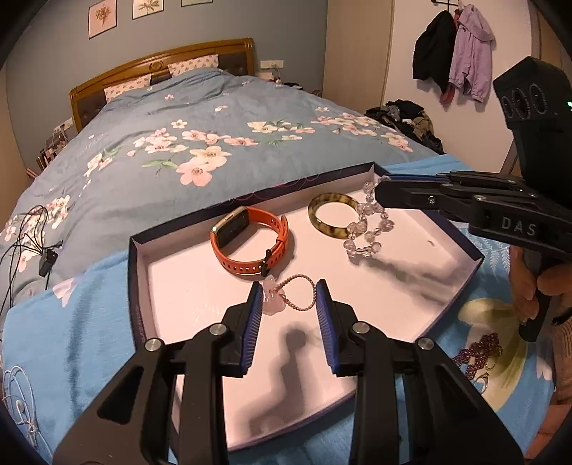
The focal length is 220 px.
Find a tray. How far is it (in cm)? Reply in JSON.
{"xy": [402, 289], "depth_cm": 17.2}
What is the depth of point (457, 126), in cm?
107.3
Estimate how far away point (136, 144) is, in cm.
47.3
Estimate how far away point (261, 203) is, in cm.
21.9
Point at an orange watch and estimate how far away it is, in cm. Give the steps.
Position in the image: (239, 218)
Edge pixels: (210, 236), (287, 245)
Span in pixels = sqrt((287 - 210)^2 + (245 - 236)^2) = 78 px
Actual span: about 6.6 cm
Depth = focal length * actual span / span in pixels = 220 * 6.6 / 78 = 18.6 cm
